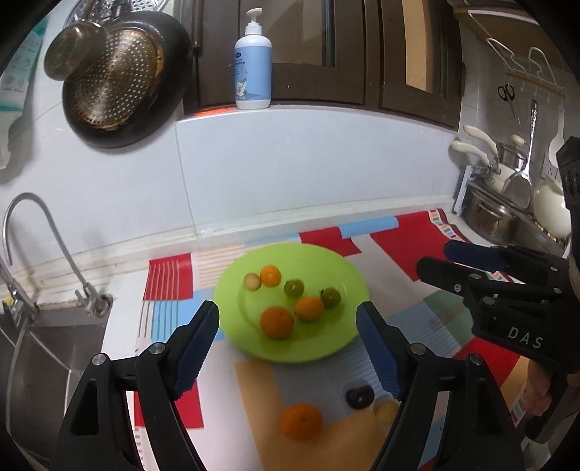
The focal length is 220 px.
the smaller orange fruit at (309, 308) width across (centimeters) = 3.7
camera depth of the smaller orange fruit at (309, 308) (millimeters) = 269
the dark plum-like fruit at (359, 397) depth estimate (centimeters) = 17.8
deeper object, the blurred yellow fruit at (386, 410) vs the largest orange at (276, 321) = largest orange
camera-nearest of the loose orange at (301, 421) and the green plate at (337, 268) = loose orange
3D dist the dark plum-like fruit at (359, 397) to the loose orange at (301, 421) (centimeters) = 6.5
